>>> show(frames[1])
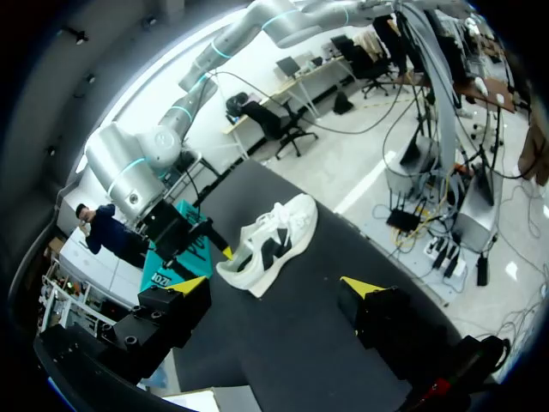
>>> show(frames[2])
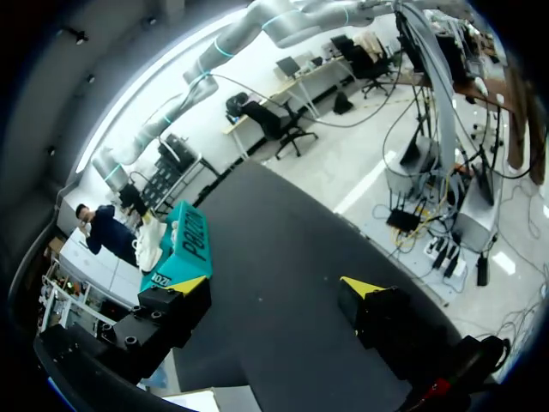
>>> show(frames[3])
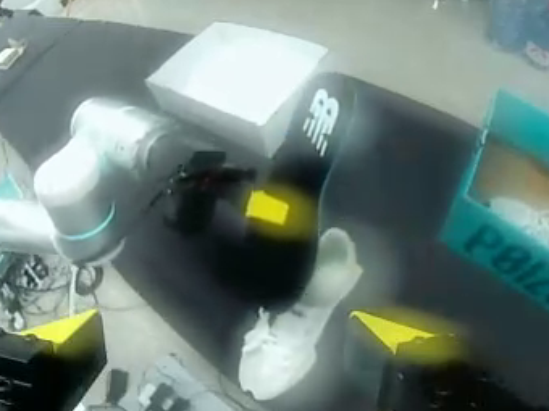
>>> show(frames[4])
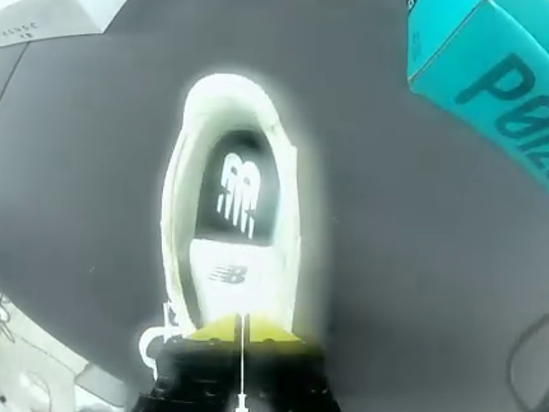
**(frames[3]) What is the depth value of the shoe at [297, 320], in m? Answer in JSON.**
{"answer_m": 0.429}

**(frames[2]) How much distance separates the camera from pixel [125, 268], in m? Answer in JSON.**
{"answer_m": 2.381}

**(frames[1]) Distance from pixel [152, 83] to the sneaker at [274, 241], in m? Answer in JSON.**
{"answer_m": 3.503}

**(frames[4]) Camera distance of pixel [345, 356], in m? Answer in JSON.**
{"answer_m": 0.225}

